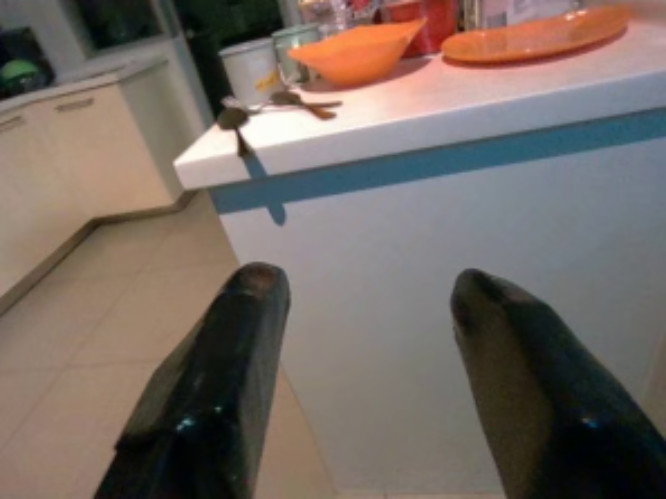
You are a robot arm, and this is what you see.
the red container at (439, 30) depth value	63.9 centimeters
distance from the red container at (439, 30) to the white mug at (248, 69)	29.4 centimeters
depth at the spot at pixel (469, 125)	40.1 centimeters
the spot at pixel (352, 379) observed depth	64.9 centimeters
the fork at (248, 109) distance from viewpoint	57.6 centimeters
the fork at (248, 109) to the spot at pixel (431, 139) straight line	28.1 centimeters
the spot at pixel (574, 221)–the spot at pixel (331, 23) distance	52.9 centimeters
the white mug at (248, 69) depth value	59.2 centimeters
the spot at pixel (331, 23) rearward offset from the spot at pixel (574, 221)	26.9 centimeters
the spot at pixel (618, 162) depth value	42.4 centimeters
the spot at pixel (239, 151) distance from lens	43.8 centimeters
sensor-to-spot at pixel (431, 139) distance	41.1 centimeters
